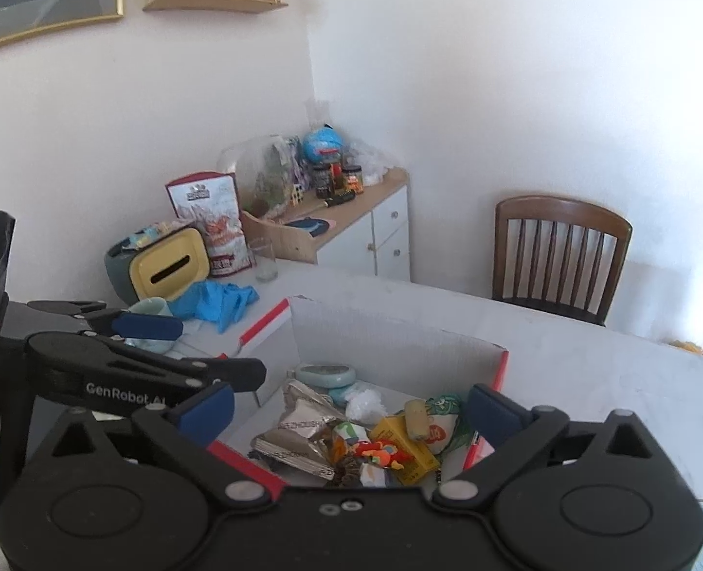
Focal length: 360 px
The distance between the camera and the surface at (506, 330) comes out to 0.520 m.
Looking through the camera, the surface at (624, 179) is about 0.861 m away.
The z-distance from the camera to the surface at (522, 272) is 1.118 m.
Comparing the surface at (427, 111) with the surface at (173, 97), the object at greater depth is the surface at (427, 111).
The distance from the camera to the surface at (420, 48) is 0.981 m.
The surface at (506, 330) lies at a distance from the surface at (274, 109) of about 0.989 m.
